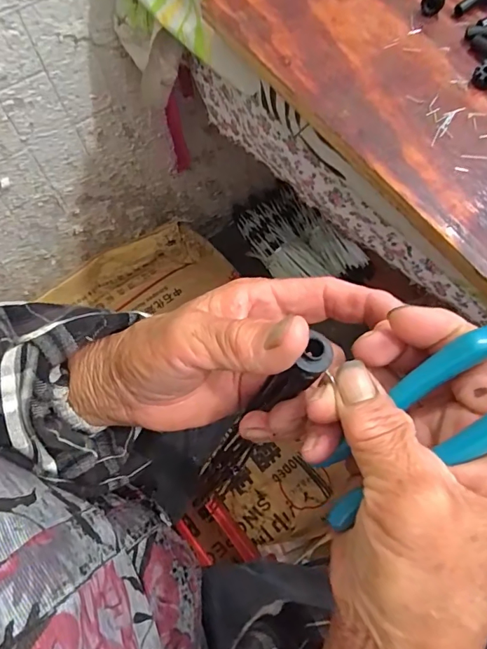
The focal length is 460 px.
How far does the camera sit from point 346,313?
0.225 m

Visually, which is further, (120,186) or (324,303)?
(120,186)

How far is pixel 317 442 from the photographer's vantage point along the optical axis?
0.192m

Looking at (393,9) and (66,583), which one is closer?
(66,583)

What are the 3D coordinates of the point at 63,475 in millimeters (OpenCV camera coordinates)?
(-97, 81, 249)

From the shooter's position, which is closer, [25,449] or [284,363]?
[284,363]

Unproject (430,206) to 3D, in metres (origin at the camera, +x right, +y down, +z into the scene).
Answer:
(0.133, -0.084, 0.323)

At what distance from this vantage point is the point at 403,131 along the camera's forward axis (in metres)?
0.350

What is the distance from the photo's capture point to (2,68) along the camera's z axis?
57.2cm

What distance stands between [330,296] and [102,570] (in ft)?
0.565

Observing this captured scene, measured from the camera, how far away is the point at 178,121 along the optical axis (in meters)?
0.794

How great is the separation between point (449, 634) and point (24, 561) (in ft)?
0.519

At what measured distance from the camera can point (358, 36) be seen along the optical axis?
389mm

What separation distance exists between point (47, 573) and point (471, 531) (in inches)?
6.32

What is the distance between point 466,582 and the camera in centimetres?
14.7

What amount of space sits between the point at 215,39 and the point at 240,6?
48mm

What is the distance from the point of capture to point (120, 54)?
2.133 feet

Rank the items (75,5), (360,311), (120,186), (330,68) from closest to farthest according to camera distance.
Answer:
1. (360,311)
2. (330,68)
3. (75,5)
4. (120,186)

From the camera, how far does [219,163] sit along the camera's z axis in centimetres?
95.8

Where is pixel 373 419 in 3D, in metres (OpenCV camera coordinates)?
(0.049, 0.036, 0.172)

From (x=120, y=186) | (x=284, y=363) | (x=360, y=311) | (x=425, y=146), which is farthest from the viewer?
(x=120, y=186)

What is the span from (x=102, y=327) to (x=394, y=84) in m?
0.303

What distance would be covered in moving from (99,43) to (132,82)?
0.264 ft
